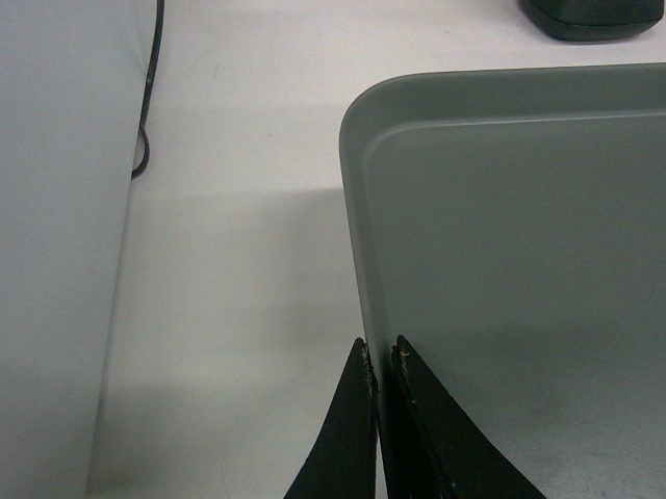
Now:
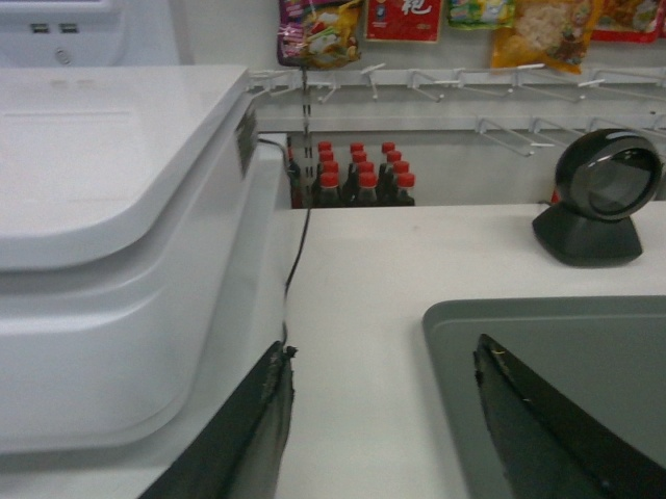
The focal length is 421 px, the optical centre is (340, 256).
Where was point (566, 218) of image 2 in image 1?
out of view
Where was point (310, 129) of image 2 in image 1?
out of view
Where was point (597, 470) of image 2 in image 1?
on the gripper
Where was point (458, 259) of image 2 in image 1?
[408, 35]
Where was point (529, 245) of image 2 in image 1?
[508, 15]
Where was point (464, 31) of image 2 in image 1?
out of view
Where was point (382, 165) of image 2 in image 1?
out of view
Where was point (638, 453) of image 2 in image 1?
on the gripper
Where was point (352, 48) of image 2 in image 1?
out of view
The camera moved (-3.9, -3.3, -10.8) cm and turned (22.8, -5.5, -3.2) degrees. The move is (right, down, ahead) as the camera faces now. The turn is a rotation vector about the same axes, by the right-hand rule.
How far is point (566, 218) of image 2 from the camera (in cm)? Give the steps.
Match in image 1: out of view, so can't triangulate
Depth by eye ≈ 45.6 cm
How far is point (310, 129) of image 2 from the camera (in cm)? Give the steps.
Match in image 1: out of view, so can't triangulate
Depth by eye ≈ 100.5 cm
